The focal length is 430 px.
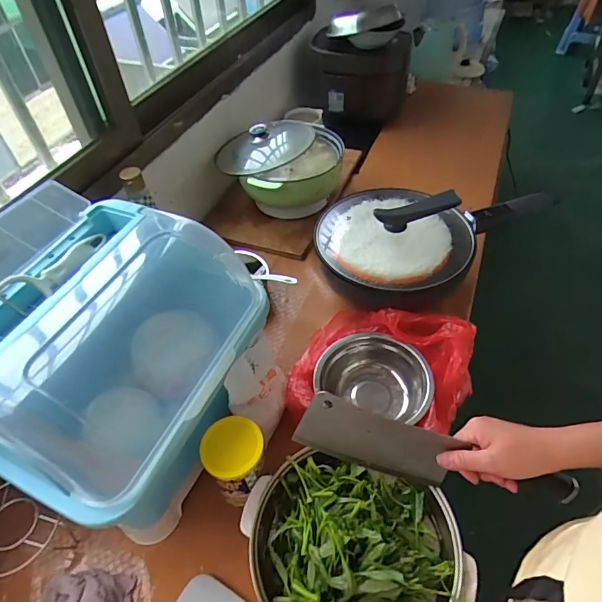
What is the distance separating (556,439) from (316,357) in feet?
1.228

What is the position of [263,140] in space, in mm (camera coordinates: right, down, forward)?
(-81, -342, 922)

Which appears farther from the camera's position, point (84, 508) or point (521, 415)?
point (521, 415)

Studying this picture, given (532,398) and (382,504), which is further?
(532,398)

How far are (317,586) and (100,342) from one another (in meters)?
0.460

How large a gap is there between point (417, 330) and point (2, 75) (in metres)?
0.742

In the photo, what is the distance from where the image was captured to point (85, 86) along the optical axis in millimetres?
656

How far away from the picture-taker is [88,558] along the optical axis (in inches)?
21.86

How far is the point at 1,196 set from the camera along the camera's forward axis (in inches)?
25.68

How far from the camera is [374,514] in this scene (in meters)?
0.527

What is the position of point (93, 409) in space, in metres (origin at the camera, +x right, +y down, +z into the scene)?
(-0.273, 0.143, 0.570)

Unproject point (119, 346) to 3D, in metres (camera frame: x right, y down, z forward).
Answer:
(-0.288, 0.072, 0.686)

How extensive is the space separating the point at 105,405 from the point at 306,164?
61.2cm

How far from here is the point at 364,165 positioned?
113.1cm

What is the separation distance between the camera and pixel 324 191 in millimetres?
925

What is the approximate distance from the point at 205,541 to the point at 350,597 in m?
0.207

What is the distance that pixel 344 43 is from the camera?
3.436 feet

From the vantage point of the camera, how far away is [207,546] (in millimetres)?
564

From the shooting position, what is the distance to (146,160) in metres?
1.010

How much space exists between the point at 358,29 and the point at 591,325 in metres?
1.461

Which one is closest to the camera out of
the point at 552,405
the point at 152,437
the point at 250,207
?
the point at 152,437

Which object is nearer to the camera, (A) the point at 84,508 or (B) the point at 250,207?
(A) the point at 84,508

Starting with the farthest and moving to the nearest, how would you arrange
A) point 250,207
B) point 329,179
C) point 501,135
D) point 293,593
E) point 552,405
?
point 552,405 → point 501,135 → point 250,207 → point 329,179 → point 293,593
